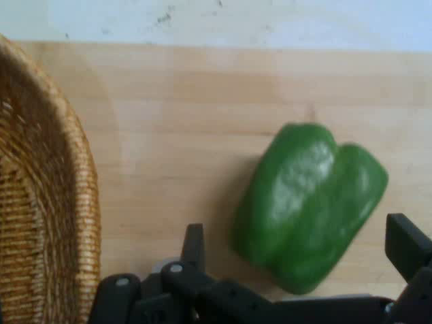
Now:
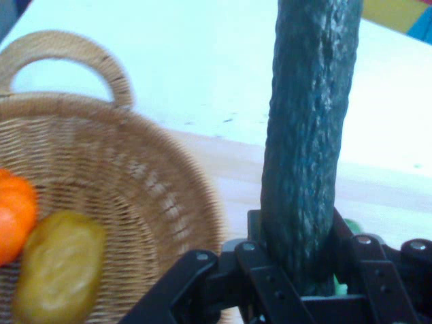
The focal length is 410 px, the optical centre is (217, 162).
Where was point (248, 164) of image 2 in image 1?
[195, 77]
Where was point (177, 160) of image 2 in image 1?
[35, 76]
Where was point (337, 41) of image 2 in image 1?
out of view
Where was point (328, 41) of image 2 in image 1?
out of view
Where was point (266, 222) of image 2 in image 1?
moved
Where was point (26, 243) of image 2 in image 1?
out of view
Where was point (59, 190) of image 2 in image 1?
out of view
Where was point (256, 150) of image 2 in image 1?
[206, 55]
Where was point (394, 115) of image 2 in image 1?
out of view
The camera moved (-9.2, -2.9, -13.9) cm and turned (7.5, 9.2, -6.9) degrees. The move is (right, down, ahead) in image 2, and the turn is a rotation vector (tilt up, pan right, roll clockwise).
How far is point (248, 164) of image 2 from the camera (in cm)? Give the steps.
Match in image 1: (195, 77)
Lens distortion: small
With the camera's turn undone = (195, 77) rotated by (-7.5, -9.2, 6.9) degrees = (136, 125)
Shift in x = 136 − 248 = -112 px
Pixels from centre = 136 − 217 = -81 px
Depth = (focal length × move right − pixels from centre × move ahead) ÷ shift = (410 × (-9.2) − (-81) × (-13.9)) ÷ (-112) = (-3772 − 1125.9) ÷ (-112) = -4897.9 ÷ (-112) = 43.7 cm
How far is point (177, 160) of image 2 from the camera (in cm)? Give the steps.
Match in image 1: (35, 76)
Lens distortion: small
With the camera's turn undone = (35, 76) rotated by (-7.5, -9.2, 6.9) degrees = (-35, 99)
Shift in x = -35 − 177 = -212 px
Pixels from centre = -35 − 217 = -252 px
Depth = (focal length × move right − pixels from centre × move ahead) ÷ shift = (410 × (-9.2) − (-252) × (-13.9)) ÷ (-212) = (-3772 − 3502.8) ÷ (-212) = -7274.8 ÷ (-212) = 34.3 cm
